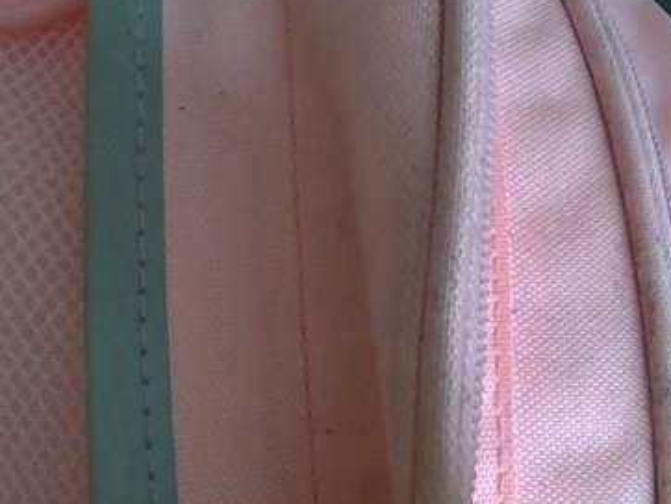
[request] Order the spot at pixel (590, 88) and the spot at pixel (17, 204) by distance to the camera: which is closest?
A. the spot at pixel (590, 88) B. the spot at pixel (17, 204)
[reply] B. the spot at pixel (17, 204)
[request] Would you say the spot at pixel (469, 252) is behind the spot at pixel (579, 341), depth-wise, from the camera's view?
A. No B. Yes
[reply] A. No
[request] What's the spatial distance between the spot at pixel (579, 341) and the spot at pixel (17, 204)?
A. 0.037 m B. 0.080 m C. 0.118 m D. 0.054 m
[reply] B. 0.080 m
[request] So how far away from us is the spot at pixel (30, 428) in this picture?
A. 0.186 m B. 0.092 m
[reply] B. 0.092 m
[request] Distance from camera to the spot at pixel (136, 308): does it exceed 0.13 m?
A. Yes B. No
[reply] B. No
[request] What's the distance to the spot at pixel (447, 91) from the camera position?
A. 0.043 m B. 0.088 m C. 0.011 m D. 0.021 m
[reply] B. 0.088 m
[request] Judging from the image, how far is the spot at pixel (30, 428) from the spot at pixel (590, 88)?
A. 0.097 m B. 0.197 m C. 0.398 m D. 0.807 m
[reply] A. 0.097 m
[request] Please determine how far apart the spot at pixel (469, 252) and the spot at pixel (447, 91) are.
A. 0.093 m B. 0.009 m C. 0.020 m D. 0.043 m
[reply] C. 0.020 m
